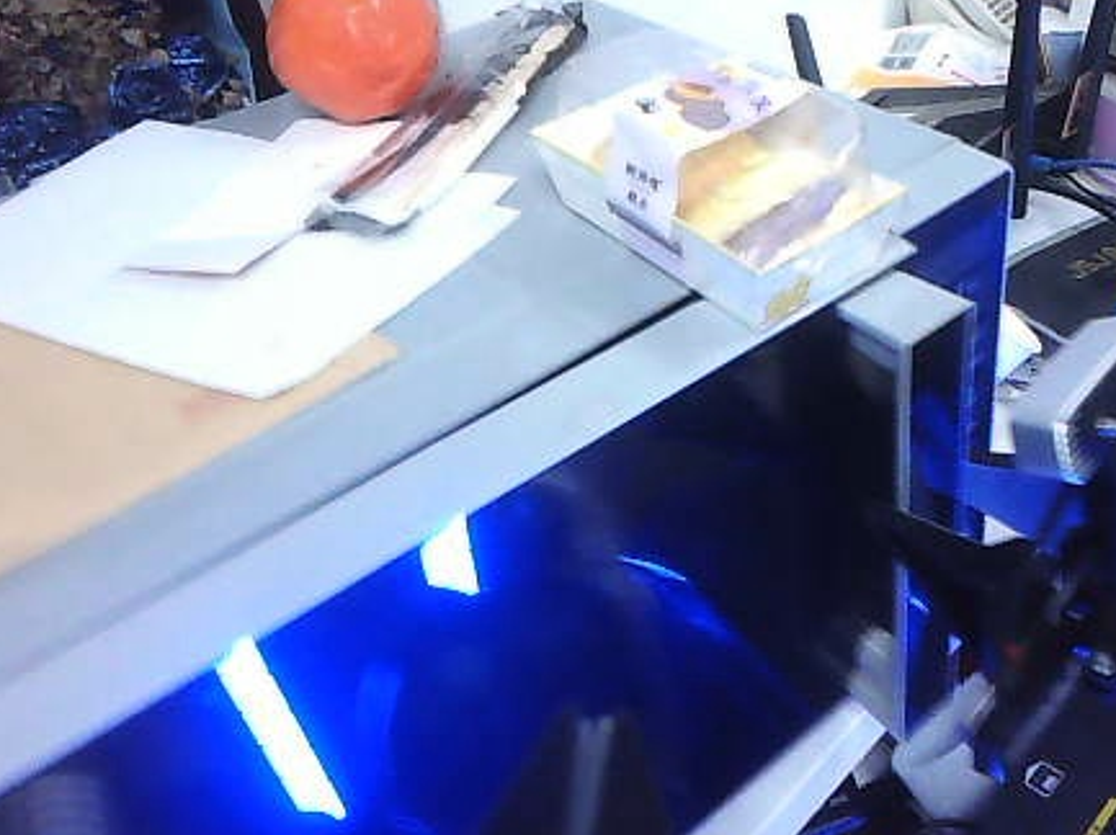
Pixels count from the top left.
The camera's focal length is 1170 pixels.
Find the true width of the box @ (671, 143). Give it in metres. 0.097 metres
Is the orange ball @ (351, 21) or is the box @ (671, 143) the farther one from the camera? The orange ball
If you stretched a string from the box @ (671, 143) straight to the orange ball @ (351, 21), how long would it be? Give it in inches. 7.8 inches
